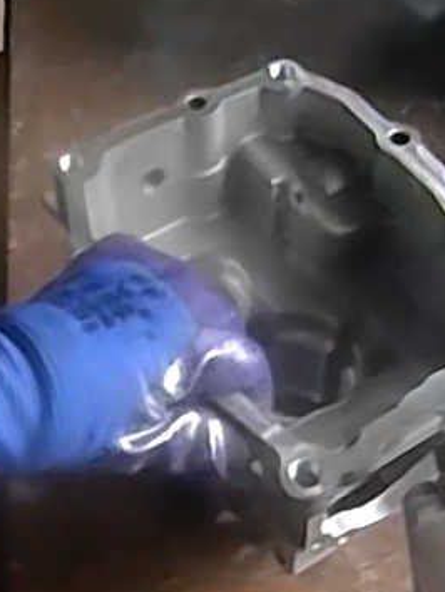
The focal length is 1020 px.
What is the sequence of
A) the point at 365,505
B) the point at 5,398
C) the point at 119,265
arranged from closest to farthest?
the point at 5,398 < the point at 119,265 < the point at 365,505

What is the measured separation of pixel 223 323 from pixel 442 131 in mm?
460

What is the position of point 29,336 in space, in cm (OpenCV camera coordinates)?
(-7.7, 1.7, 41.0)

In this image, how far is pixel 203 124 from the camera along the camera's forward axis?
0.560 meters

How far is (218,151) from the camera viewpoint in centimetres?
58.0

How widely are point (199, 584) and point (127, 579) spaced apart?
0.140 ft

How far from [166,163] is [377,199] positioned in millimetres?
118

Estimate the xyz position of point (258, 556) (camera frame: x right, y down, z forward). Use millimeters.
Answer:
(22, 156, 604)

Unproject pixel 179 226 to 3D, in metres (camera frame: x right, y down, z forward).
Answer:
(-0.025, -0.041, 0.603)

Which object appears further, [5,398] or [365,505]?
[365,505]

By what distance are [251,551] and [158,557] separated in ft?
0.184

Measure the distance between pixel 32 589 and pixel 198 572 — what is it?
9.7 cm

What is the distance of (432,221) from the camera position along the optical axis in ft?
1.768

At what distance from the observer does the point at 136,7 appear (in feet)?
3.026

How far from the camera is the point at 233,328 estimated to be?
44.2 centimetres

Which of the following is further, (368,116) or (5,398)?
(368,116)

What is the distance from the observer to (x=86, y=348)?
1.347ft

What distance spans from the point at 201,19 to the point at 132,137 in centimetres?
41.1

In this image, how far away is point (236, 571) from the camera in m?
0.598

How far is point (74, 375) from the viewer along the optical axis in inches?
16.00

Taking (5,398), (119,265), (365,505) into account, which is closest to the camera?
(5,398)

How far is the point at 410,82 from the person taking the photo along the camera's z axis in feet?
2.847
